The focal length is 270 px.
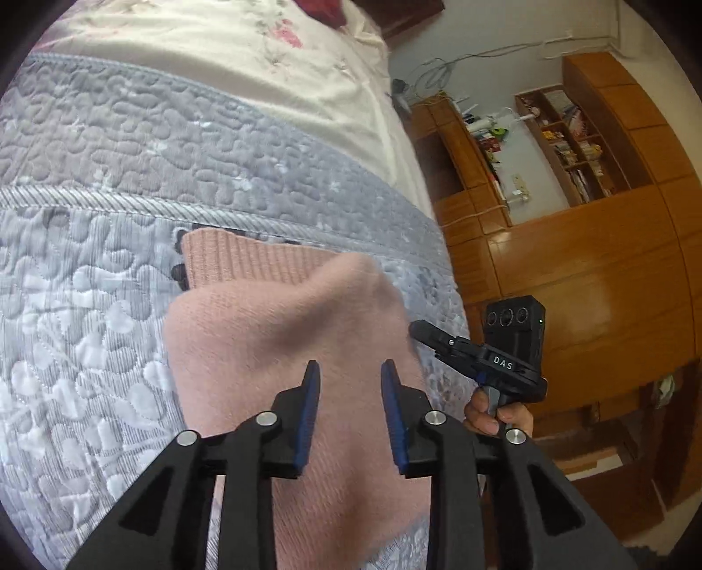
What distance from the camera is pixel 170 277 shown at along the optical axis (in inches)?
6.38

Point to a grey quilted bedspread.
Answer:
(87, 307)

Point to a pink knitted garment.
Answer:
(285, 351)

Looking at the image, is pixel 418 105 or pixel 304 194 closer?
pixel 304 194

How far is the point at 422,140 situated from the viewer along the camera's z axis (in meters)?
1.73

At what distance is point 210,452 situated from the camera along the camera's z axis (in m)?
0.06

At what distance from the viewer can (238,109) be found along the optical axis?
241 mm

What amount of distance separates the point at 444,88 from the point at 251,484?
7.766 feet

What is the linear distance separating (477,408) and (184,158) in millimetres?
412

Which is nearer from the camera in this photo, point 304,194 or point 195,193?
point 195,193

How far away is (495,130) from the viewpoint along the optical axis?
1.82m

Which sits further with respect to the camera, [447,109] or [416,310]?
[447,109]

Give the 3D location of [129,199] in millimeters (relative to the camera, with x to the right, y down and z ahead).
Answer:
(-165, -73, 140)

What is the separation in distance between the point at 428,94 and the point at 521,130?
0.97m

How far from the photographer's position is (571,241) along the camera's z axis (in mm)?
1131

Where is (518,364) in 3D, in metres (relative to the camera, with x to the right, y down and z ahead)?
(0.180, 0.071, 0.242)

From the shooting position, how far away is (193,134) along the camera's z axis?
19.1 cm

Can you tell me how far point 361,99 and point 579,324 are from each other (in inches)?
59.42

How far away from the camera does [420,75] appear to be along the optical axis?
4.647 feet
